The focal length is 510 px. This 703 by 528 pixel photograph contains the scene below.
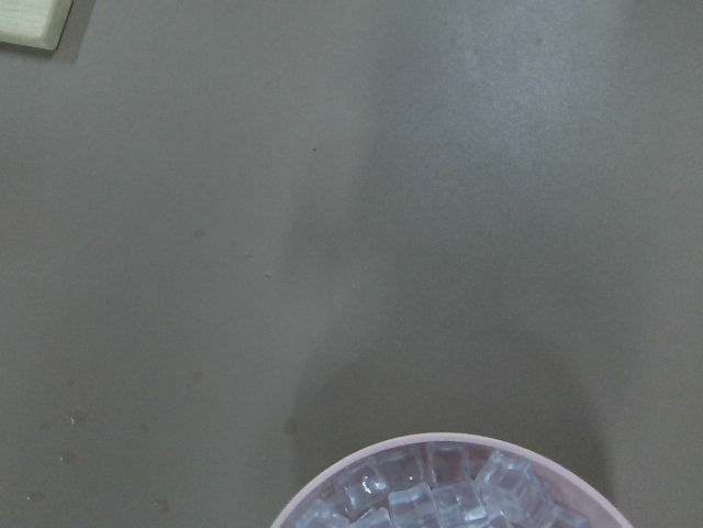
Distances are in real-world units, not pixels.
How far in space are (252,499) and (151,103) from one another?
0.299m

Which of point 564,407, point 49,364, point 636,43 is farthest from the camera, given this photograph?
point 49,364

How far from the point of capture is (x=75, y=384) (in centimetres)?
36.8

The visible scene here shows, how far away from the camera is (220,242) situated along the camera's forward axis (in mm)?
369

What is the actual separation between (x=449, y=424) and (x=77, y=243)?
0.301 m

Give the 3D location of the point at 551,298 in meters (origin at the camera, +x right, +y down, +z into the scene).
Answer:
(0.130, 0.024, 0.333)

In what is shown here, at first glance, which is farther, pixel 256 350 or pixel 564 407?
pixel 256 350

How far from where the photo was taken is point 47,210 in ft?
1.283

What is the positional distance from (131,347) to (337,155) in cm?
20.3

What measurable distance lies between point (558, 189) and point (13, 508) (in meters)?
0.443

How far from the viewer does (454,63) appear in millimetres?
365

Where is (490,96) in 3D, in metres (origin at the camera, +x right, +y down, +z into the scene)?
(0.097, -0.117, 0.358)

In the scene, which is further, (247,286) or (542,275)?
(247,286)

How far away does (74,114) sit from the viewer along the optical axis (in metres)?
0.400

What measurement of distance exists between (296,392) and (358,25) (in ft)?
0.886

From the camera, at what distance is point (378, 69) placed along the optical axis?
1.219 feet

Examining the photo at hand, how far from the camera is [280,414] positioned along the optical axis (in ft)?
1.134

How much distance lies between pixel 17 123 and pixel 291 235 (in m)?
0.248

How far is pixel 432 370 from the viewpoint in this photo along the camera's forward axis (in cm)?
33.6

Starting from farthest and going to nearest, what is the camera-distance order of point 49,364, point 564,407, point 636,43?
point 49,364 > point 636,43 > point 564,407

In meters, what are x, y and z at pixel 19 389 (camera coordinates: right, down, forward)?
(-0.246, 0.094, 0.373)

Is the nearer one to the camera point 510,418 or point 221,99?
point 510,418

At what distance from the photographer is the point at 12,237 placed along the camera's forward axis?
0.392m
